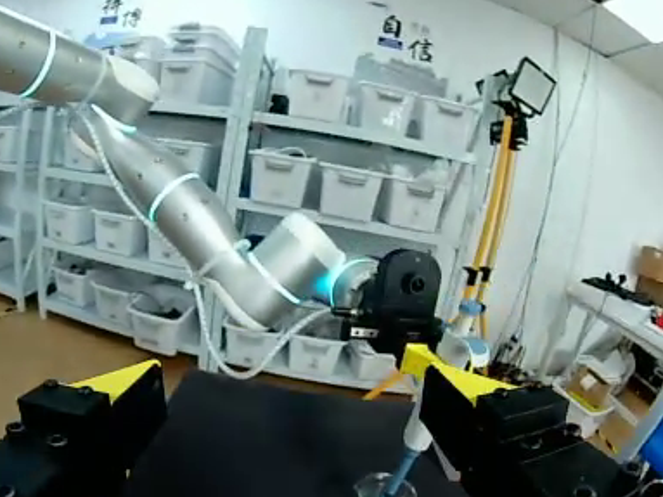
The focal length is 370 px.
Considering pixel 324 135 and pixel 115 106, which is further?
pixel 324 135

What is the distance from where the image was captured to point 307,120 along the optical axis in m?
1.591

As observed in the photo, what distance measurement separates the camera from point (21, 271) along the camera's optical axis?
171.0 cm

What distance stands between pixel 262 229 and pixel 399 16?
5.438 ft

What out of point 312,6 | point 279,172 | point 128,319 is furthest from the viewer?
point 312,6

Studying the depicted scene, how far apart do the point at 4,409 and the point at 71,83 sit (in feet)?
5.047

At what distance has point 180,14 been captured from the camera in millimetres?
1927

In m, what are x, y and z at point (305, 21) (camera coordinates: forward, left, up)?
(1.987, 0.135, 1.430)

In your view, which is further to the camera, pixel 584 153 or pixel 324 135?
pixel 584 153

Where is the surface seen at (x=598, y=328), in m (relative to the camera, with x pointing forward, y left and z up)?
(2.441, -2.282, -0.682)

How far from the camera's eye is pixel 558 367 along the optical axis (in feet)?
8.072

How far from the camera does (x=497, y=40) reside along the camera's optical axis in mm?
2042

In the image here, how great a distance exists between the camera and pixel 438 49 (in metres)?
2.048

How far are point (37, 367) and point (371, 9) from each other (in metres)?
2.854

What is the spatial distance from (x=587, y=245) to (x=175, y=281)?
9.745ft

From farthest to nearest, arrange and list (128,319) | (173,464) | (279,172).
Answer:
(128,319)
(279,172)
(173,464)

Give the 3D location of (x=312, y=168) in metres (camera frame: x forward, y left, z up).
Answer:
(1.648, 0.085, 0.365)

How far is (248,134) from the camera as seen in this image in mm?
1642

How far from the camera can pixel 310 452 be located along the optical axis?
18.74 inches

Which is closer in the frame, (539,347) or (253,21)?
(253,21)

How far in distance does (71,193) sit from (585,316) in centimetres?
398.9

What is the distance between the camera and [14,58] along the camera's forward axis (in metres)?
0.255

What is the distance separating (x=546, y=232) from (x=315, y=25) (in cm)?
211.2
